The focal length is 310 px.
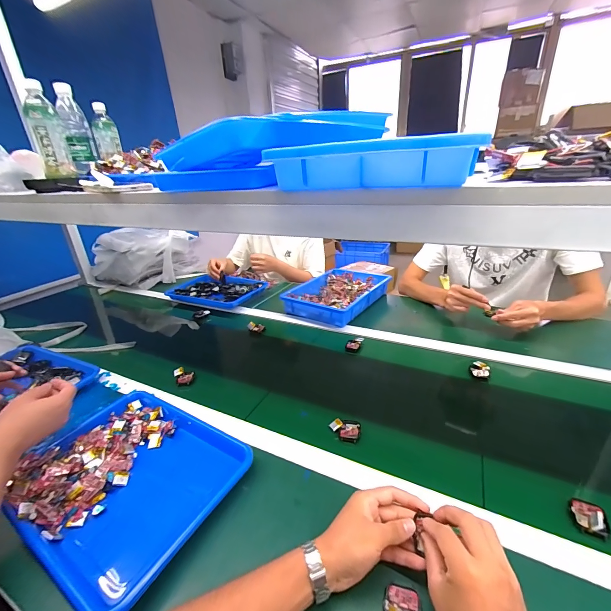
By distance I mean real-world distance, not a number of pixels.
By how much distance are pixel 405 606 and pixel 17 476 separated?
0.566 meters

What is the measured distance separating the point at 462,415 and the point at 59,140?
139.5cm

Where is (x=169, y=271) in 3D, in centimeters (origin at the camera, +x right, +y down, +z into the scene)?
(-56.3, -14.2, 128.6)

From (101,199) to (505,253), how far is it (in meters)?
1.053

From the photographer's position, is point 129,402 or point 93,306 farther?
point 93,306

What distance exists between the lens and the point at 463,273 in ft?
3.409

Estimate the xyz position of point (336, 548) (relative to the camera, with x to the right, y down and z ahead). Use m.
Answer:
(0.033, 0.262, 0.335)

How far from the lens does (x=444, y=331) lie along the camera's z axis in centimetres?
93.5

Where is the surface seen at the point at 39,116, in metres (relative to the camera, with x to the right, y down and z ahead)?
(-0.556, -0.395, 0.651)

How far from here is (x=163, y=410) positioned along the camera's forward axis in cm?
59.0

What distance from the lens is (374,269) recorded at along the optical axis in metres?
2.562

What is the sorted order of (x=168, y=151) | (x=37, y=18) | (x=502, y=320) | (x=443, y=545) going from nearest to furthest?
1. (x=443, y=545)
2. (x=168, y=151)
3. (x=502, y=320)
4. (x=37, y=18)

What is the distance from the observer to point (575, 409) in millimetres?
879

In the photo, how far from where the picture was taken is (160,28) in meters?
1.956

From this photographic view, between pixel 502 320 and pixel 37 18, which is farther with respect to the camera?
pixel 37 18

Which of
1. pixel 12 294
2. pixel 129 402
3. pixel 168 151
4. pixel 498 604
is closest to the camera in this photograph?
pixel 498 604

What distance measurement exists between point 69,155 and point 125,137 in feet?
4.416

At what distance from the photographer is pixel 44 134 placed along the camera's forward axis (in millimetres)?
646

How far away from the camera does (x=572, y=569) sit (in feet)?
1.189

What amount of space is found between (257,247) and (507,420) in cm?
114.1

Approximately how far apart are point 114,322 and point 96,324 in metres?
0.080

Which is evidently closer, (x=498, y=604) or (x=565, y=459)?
(x=498, y=604)

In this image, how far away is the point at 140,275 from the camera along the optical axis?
1249mm
